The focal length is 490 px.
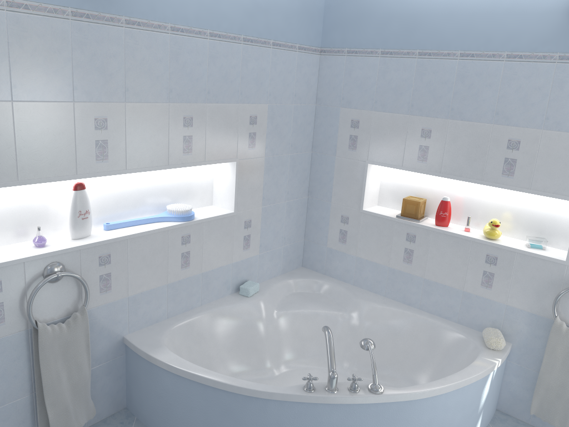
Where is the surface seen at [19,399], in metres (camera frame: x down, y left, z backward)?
(0.85, 1.21, -2.25)

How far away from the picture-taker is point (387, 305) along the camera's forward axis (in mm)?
3230

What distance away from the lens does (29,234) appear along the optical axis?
7.59 ft

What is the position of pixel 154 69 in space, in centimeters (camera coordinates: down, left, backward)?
(-70, 64, -241)

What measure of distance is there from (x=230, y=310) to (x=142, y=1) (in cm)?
179

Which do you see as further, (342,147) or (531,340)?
(342,147)

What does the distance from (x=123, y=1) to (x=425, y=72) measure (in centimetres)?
172

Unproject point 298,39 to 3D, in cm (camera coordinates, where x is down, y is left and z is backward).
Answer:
(-112, -9, -317)

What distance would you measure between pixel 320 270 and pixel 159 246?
1.40m

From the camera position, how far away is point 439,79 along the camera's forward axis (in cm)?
288

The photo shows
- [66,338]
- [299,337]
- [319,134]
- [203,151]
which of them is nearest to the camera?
[66,338]

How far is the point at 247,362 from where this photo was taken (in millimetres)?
3069

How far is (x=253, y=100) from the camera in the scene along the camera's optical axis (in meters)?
2.98

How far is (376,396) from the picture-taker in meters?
2.28

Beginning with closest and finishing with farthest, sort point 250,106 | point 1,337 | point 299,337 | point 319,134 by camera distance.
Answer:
point 1,337
point 250,106
point 299,337
point 319,134

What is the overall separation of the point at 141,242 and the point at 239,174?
30.1 inches

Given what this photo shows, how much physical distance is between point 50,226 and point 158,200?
24.5 inches

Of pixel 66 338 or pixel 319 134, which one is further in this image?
pixel 319 134

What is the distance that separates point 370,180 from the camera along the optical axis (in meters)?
3.35

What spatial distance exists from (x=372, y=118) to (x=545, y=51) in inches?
41.3

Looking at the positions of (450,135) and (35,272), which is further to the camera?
(450,135)

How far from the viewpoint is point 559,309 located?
266 centimetres

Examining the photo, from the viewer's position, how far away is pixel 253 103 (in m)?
2.99
